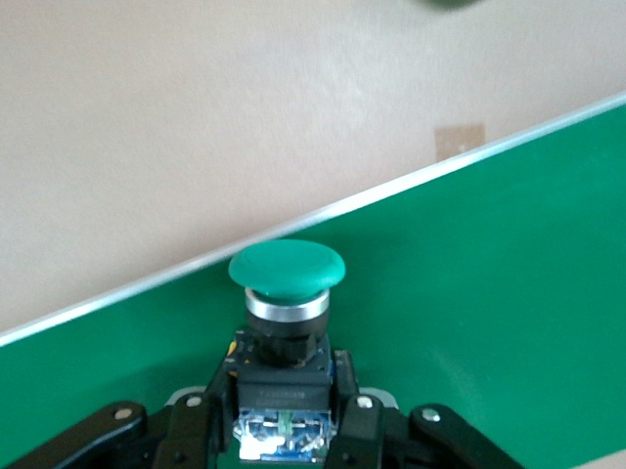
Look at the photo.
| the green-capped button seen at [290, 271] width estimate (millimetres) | 38 |
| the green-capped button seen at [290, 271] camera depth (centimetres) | 12.2 |
